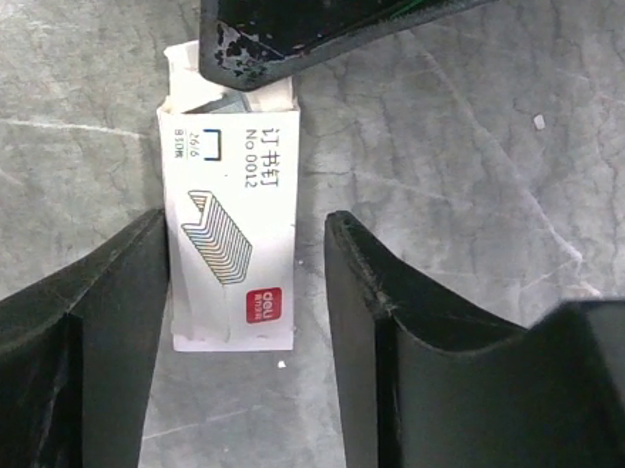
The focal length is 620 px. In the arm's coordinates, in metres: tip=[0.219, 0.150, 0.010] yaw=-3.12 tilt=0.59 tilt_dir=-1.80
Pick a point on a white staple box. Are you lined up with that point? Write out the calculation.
White staple box: at (232, 229)
Spot straight below the gripper: (246, 225)
Offset right in the picture ≈ -0.004 m
Offset up in the picture ≈ 0.004 m
Picture right, in the arm's axes = (cos(yaw), sin(yaw)) = (cos(-3.12), sin(-3.12)) = (-1.000, -0.022)
Picture up, in the arm's axes = (-sin(yaw), cos(yaw)) = (0.022, -1.000)
Move = offset right · picture right + offset up · picture up = -0.004 · (-1.000, -0.022) + 0.004 · (0.022, -1.000) = (0.004, -0.004) m
New position = tip + move = (0.219, 0.150) + (0.004, -0.004) = (0.223, 0.146) m
Distance to move = √(0.004² + (-0.004)²) = 0.006 m
Lined up (within 0.02 m)? 0.006 < 0.02, so yes
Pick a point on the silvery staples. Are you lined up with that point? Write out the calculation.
Silvery staples: at (224, 104)
Spot straight below the gripper: (246, 225)
Offset right in the picture ≈ -0.005 m
Offset up in the picture ≈ 0.032 m
Picture right, in the arm's axes = (cos(yaw), sin(yaw)) = (cos(-3.12), sin(-3.12)) = (-1.000, -0.022)
Picture up, in the arm's axes = (-sin(yaw), cos(yaw)) = (0.022, -1.000)
Move = offset right · picture right + offset up · picture up = -0.005 · (-1.000, -0.022) + 0.032 · (0.022, -1.000) = (0.006, -0.032) m
New position = tip + move = (0.219, 0.150) + (0.006, -0.032) = (0.225, 0.118) m
Distance to move = √(0.006² + (-0.032)²) = 0.033 m
Lined up (within 0.02 m)? 0.033 ≥ 0.02, so no
